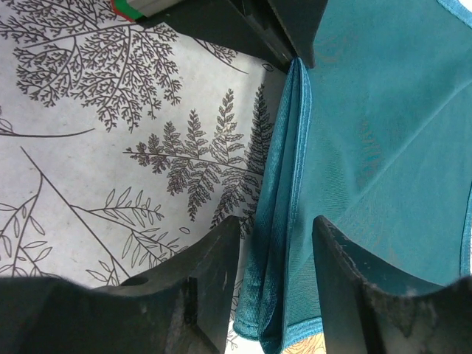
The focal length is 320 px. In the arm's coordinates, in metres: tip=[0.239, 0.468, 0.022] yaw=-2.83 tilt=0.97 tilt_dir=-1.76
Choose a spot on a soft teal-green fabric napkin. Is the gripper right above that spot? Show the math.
Soft teal-green fabric napkin: pixel (385, 113)
Spot straight below the gripper: (266, 217)
Gap right in the picture ~ 0.095 m
Gap up in the picture ~ 0.058 m
Picture right, in the arm's axes = (cos(yaw), sin(yaw)) = (cos(-2.83), sin(-2.83)) = (-0.952, -0.307)
Picture up, in the arm's axes = (-sin(yaw), cos(yaw)) = (0.307, -0.952)
Move = gap right * picture right + gap up * picture up = 0.095 * (-0.952, -0.307) + 0.058 * (0.307, -0.952) = (-0.073, -0.084) m
Target = tip + move = (0.239, 0.468) + (-0.073, -0.084) = (0.166, 0.384) m
Length of the move = sqrt((-0.073)**2 + (-0.084)**2) = 0.111 m
Lined up (within 0.02 m)? 0.111 >= 0.02, so no
